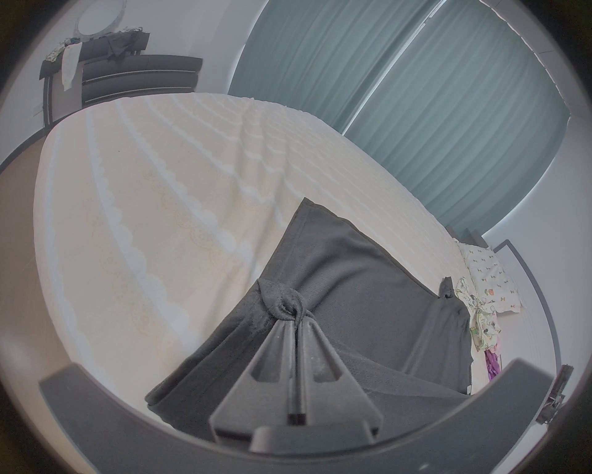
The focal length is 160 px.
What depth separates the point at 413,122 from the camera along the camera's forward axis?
0.971 metres

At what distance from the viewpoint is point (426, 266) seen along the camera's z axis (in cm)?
35.2

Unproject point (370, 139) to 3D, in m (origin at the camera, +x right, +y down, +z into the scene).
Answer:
(0.680, -0.882, 1.227)

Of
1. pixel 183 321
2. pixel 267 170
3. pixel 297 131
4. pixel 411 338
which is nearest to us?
pixel 183 321

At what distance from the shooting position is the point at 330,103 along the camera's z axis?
3.907 feet

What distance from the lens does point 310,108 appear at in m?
1.286

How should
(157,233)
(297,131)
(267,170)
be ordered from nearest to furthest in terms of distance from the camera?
(157,233) → (267,170) → (297,131)

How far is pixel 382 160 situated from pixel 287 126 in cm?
119.2

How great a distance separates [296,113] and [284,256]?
968 mm

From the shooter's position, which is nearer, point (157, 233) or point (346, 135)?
point (157, 233)

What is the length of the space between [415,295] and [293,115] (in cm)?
88.7

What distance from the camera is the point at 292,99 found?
129.5cm

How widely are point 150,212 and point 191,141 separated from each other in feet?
0.543

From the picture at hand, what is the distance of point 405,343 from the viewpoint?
0.511 ft

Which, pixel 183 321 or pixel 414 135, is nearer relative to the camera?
pixel 183 321

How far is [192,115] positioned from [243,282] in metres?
0.397

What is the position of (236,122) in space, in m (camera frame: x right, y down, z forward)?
(-0.144, -0.283, 0.330)

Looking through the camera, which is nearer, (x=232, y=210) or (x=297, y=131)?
(x=232, y=210)

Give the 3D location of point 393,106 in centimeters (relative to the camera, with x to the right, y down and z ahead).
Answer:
(83.5, -110.0, 97.6)

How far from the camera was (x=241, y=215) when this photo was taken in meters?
0.172

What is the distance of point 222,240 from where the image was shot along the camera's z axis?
0.471ft

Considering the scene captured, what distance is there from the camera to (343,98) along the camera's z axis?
111.4 centimetres
